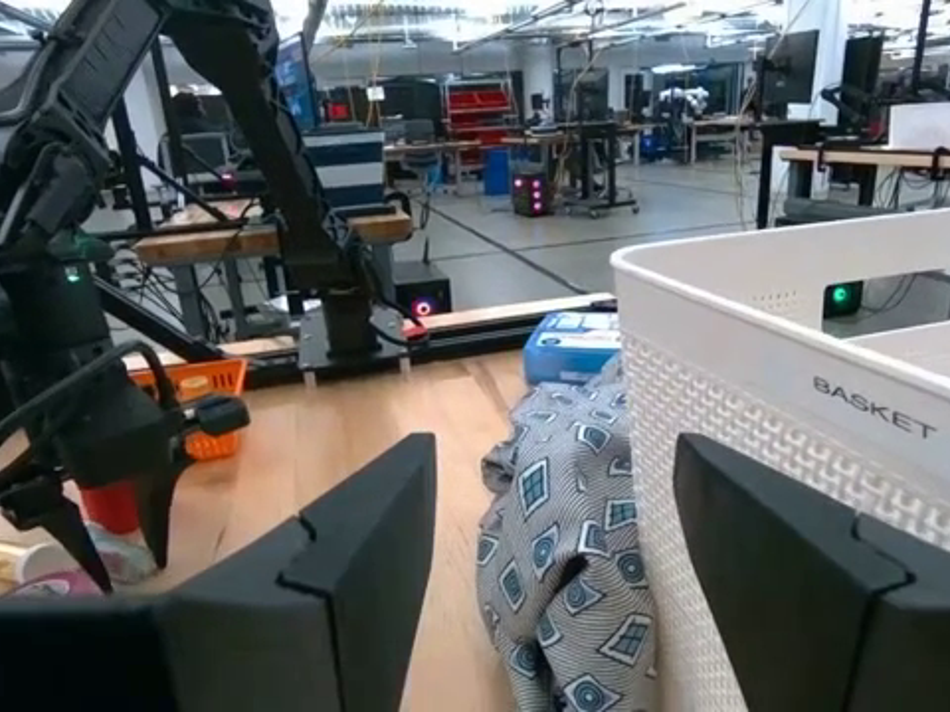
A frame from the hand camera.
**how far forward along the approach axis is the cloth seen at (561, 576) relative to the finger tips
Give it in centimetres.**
10.6 cm.

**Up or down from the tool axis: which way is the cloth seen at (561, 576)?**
Down.

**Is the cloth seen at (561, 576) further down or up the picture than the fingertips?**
Down.

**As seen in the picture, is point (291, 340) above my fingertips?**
Yes.

